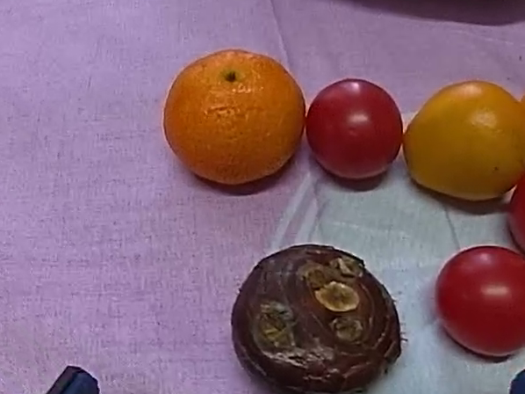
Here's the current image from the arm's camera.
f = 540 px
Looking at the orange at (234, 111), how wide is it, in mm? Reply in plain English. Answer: The orange at (234, 111) is roughly 42mm across.
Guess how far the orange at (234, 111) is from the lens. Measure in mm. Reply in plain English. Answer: The camera's distance to the orange at (234, 111) comes out to 151mm.
